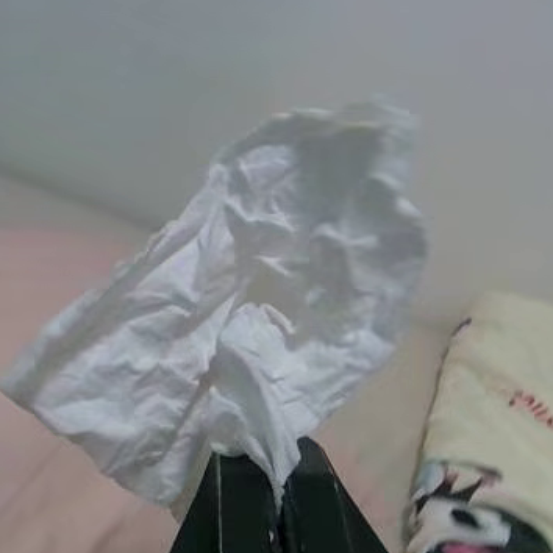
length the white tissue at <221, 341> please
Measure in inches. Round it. 3 inches
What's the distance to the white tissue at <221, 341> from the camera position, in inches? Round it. 4 inches
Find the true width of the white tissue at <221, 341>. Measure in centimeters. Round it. 4 centimeters
